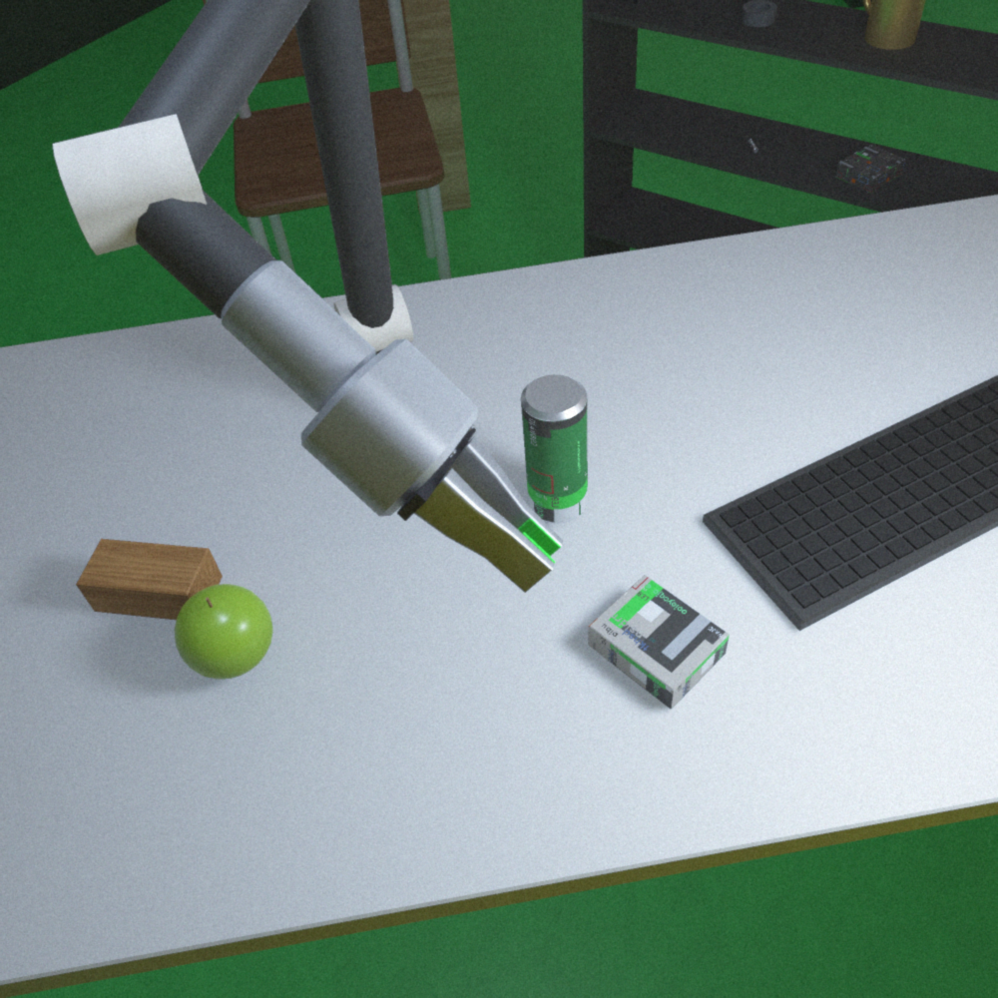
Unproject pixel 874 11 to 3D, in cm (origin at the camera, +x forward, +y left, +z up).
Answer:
(138.4, -54.4, 70.6)

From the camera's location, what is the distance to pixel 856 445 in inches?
33.86

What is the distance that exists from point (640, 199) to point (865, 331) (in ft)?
3.44

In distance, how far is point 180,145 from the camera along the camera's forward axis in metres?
0.43

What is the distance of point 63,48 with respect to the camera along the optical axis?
3.58m

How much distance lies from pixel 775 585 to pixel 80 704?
22.15 inches

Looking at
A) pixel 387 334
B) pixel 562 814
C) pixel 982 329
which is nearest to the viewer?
pixel 562 814

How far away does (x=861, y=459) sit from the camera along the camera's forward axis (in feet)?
2.77

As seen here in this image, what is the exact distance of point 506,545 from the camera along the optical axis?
46.9 cm

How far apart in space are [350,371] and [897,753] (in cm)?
48.8

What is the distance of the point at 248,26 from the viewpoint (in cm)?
47.5

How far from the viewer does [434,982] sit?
139.2cm

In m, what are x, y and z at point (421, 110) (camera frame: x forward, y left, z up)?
(2.166, 0.175, 0.881)

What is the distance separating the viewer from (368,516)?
86.5cm

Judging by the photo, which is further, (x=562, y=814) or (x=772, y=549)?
(x=772, y=549)

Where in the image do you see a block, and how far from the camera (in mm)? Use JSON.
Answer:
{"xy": [146, 578], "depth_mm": 783}

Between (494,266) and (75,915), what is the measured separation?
2102 mm

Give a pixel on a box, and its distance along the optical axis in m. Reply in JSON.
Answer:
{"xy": [658, 641], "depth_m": 0.724}

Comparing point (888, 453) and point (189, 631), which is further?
point (888, 453)
